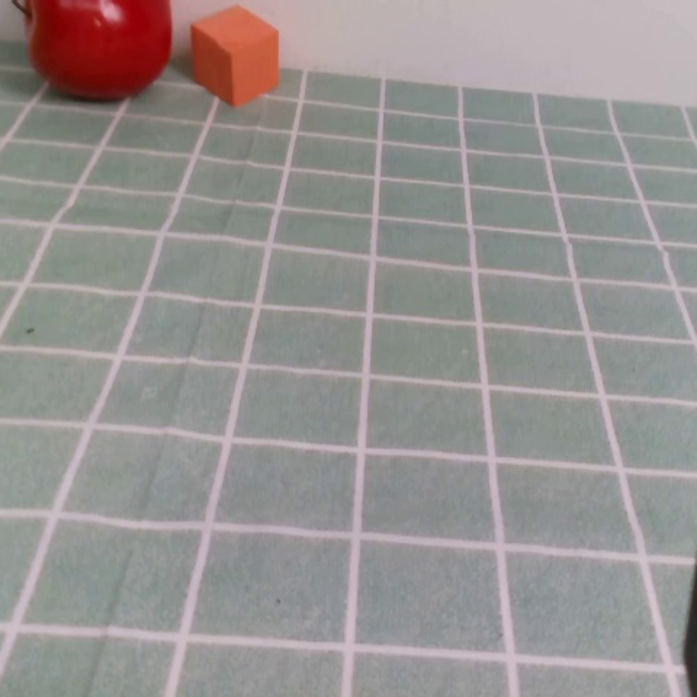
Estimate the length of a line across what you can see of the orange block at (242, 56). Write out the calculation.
Actual span ≈ 5.1 cm
Opposite edges: (190, 56), (279, 56)
Apparent span = 279 − 190 = 89 px
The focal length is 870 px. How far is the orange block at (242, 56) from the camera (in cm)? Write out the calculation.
Depth = focal length × actual span / apparent span = 870 × 5.1 / 89 = 49.9 cm
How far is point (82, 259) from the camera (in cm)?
38.8
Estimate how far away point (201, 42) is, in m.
0.503
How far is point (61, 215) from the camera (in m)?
0.410
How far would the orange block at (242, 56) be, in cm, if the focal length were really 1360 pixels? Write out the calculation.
Depth = focal length × actual span / apparent span = 1360 × 5.1 / 89 = 77.9 cm
